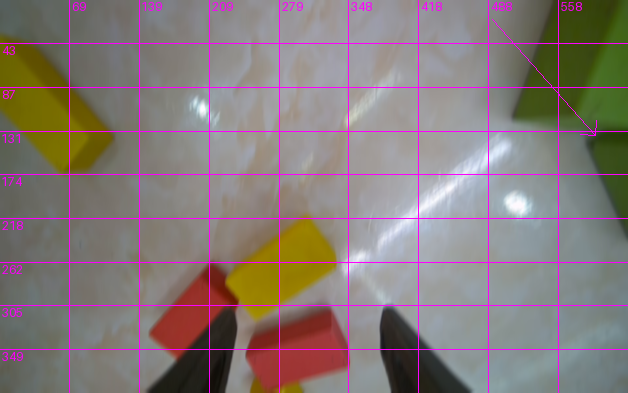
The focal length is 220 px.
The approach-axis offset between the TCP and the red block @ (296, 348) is 0.8 inches.
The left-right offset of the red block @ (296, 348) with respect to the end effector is 0.3 inches to the left.
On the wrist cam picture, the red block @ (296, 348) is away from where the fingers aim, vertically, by 2.2 inches down.
